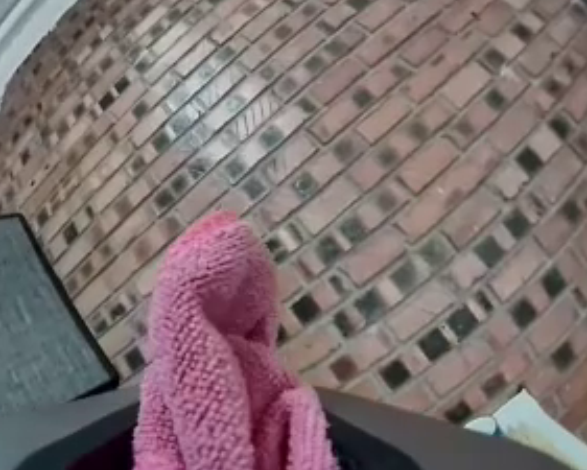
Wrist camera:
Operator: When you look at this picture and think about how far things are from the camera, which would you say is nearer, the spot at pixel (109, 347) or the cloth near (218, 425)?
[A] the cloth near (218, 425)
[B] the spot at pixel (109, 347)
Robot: A
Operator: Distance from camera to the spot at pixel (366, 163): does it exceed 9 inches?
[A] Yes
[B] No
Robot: A
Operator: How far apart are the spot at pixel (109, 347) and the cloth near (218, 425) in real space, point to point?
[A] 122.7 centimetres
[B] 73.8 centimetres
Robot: B
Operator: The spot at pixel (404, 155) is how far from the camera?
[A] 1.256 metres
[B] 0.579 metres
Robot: B
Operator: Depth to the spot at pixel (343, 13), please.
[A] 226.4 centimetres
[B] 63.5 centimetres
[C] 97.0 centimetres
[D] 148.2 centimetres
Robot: B
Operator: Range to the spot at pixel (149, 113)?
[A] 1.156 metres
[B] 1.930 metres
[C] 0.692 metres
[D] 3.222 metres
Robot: C
